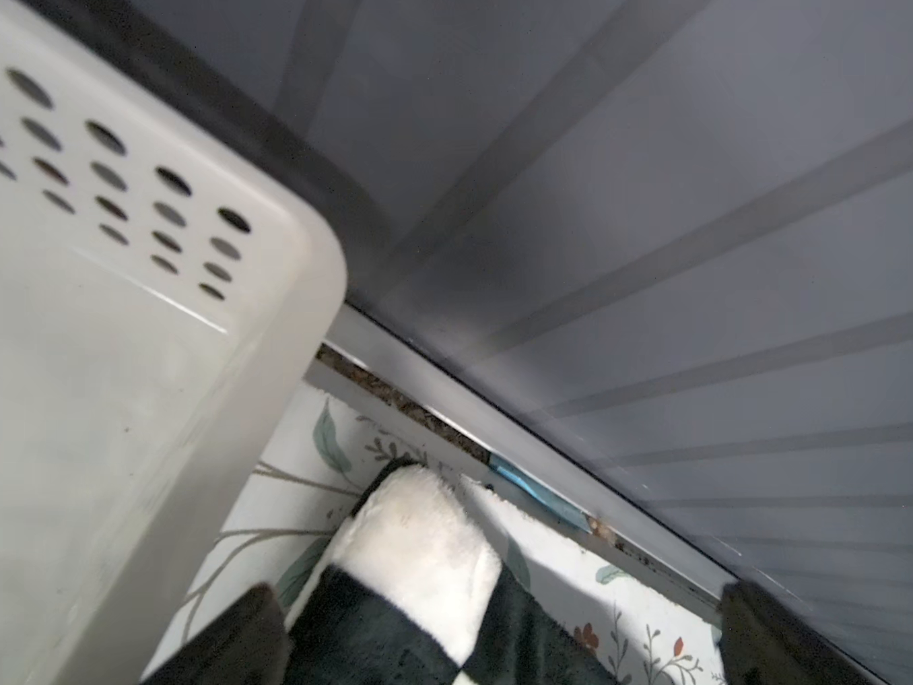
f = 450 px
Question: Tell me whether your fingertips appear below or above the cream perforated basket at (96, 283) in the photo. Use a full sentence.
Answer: In the photo, the fingertips are below the cream perforated basket at (96, 283).

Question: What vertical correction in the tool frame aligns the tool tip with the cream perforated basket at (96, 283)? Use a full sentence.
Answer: The up/down move of the end effector in its own frame that lines it up with the cream perforated basket at (96, 283) is 4.0 cm up.

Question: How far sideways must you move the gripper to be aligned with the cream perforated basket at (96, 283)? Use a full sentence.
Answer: Measured sideways from the fingers, the position of the cream perforated basket is 12.6 cm left.

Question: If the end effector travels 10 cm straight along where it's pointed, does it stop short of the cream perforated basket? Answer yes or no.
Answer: No

